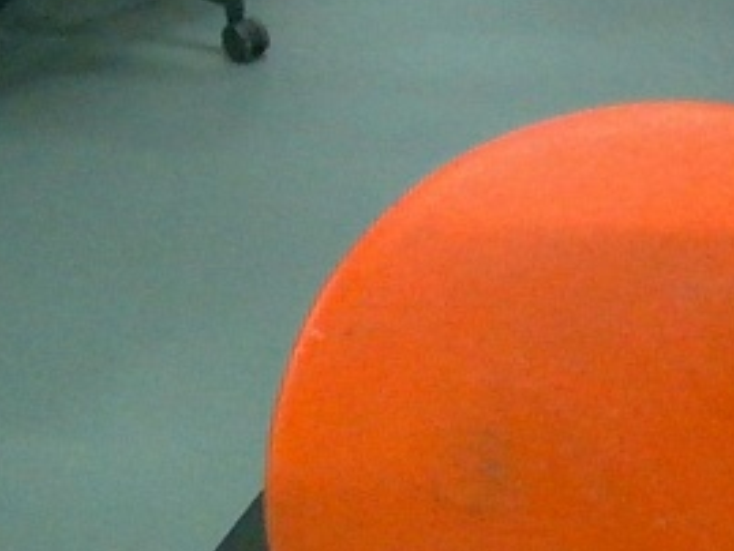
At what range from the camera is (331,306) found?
0.066 metres

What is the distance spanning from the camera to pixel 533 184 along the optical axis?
0.220ft

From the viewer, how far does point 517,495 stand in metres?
0.061

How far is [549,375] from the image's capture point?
6.2 cm

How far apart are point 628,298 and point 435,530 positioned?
0.67 inches

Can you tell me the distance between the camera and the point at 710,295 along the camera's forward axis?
0.062 m

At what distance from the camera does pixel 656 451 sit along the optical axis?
60 millimetres

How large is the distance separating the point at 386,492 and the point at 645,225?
0.022 meters

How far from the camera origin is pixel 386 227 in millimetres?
68

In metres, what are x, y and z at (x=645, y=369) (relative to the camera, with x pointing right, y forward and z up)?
(0.016, 0.061, -0.005)

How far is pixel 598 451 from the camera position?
0.198 feet

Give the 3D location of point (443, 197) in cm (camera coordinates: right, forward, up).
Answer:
(0.5, 6.8, 0.5)

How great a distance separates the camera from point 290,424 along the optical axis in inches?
2.56

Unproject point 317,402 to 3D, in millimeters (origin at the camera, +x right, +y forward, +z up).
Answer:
(-3, 65, -7)
